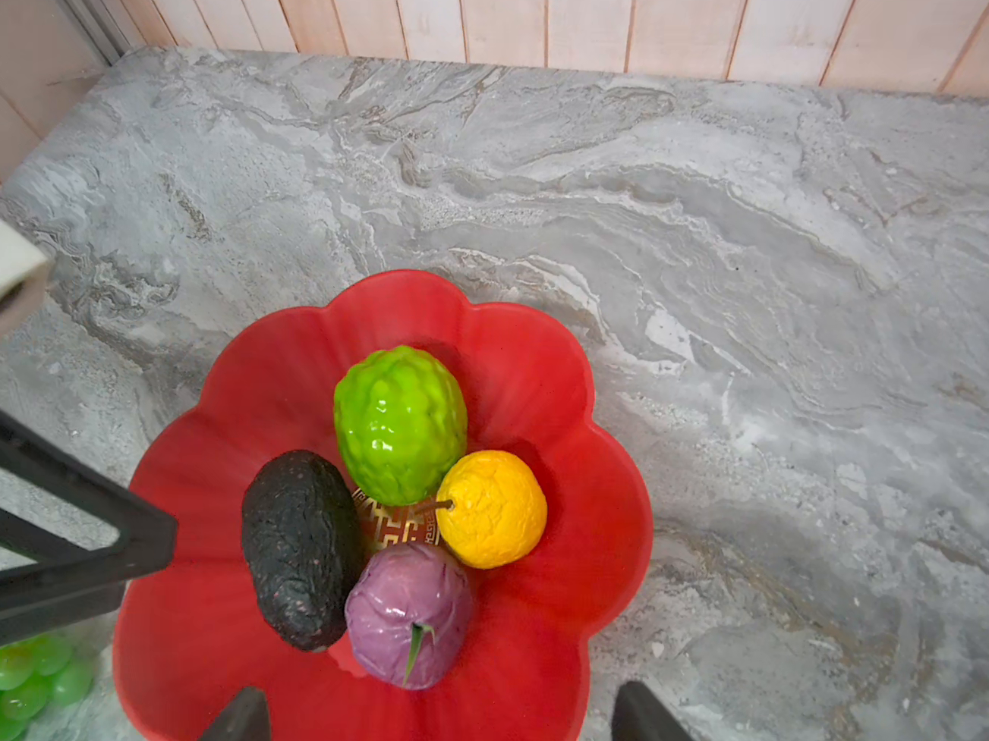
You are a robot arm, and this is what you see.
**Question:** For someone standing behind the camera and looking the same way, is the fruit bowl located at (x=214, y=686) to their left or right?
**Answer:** left

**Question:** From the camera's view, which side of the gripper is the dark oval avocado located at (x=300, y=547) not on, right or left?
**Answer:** right

